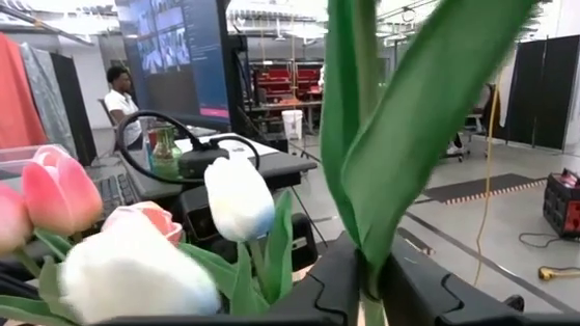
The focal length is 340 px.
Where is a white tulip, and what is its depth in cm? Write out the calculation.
Location: (241, 200)
Edges: (229, 160), (251, 238)
Size in pixels = √((251 - 229)² + (238 - 160)²) = 81 px
Physical size ≈ 4.5 cm
Distance from the camera = focal length × physical size / size in pixels = 340 × 4.5 / 81 = 18.9 cm
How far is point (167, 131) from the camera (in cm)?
78.8
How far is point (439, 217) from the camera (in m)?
3.16
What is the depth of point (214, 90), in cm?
78.7
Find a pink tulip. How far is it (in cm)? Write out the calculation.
Location: (63, 198)
Edges: (34, 155), (79, 230)
Size in pixels = √((79 - 34)² + (230 - 155)²) = 87 px
Physical size ≈ 4.7 cm
Distance from the camera = focal length × physical size / size in pixels = 340 × 4.7 / 87 = 18.4 cm
